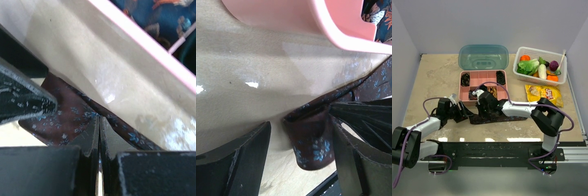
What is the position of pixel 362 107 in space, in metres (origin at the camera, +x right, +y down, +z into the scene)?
(0.072, 0.010, 0.159)

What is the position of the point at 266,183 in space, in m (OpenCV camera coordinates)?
(-0.030, 0.095, 0.179)

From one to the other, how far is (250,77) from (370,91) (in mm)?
234

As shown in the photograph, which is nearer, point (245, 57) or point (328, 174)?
point (245, 57)

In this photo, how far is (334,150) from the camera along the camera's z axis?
128mm

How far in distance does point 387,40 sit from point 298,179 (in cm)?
20.3

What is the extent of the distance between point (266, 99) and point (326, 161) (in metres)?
0.089

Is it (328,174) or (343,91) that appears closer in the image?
(343,91)

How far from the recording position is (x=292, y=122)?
15.4 centimetres

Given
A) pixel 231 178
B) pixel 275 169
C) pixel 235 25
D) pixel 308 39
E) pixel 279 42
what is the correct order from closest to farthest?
pixel 231 178 < pixel 235 25 < pixel 279 42 < pixel 308 39 < pixel 275 169

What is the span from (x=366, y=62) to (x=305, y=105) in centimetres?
15.1

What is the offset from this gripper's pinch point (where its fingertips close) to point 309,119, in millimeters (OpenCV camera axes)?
(9, -4, 6)

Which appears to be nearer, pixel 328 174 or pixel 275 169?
pixel 275 169

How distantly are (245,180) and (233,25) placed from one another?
98 millimetres

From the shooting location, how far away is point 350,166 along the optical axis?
8.2cm

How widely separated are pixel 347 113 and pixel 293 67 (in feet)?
0.246

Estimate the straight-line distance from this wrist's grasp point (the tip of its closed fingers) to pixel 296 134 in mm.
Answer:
13

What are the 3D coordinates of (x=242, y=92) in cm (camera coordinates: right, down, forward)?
(-4.0, -0.4, 12.9)

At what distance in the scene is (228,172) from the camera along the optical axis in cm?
7.3

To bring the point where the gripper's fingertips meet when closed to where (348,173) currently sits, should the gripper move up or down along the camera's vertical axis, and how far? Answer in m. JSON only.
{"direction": "down", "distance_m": 0.017}

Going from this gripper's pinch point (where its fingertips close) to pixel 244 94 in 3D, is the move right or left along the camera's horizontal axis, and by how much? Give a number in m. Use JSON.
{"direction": "left", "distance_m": 0.045}

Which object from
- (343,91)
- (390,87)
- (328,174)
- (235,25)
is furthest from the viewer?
(390,87)

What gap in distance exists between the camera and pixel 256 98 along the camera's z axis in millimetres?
139

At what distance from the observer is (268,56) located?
134mm

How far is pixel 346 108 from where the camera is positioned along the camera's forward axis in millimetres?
169

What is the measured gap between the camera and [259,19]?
0.082m

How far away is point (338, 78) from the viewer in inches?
8.53
